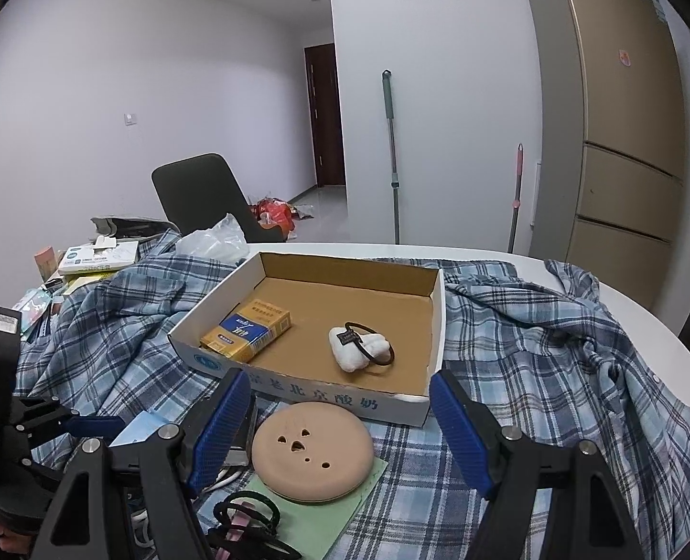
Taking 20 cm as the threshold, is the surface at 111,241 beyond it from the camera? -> yes
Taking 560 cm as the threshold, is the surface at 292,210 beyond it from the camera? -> no
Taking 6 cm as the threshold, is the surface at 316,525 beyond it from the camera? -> yes
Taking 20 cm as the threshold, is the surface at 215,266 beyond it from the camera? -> yes
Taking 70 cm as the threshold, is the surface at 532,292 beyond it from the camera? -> no
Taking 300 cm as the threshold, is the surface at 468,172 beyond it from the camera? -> no
